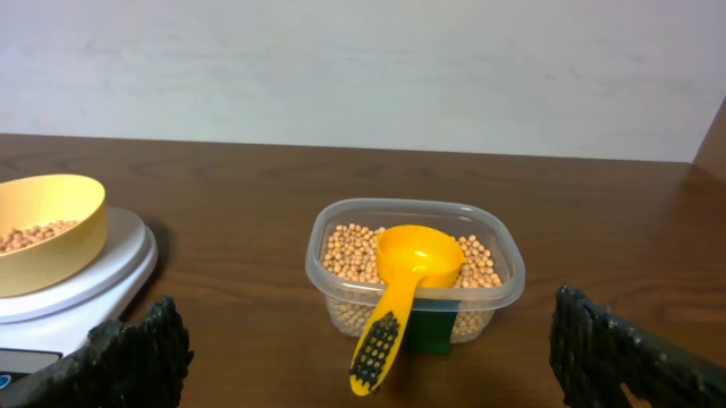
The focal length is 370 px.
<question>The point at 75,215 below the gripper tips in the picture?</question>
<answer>no</answer>
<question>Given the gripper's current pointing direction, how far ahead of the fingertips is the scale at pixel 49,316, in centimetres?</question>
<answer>about 14 centimetres</answer>
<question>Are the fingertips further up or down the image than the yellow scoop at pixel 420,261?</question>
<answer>down</answer>
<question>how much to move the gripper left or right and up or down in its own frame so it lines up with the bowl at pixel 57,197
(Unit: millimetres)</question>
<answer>left: 274 millimetres and down: 62 millimetres</answer>
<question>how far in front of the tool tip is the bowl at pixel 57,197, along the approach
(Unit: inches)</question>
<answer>about 9 inches</answer>
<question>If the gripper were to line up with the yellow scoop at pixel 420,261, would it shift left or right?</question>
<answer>right</answer>
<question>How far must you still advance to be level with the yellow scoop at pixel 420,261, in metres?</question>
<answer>about 0.17 metres</answer>
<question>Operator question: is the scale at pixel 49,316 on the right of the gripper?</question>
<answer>no</answer>
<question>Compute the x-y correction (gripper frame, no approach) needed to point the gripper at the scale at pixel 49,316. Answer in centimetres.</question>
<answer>left: 23 centimetres and down: 12 centimetres</answer>
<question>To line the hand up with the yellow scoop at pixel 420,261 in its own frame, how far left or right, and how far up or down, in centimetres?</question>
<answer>right: 5 centimetres and down: 9 centimetres</answer>
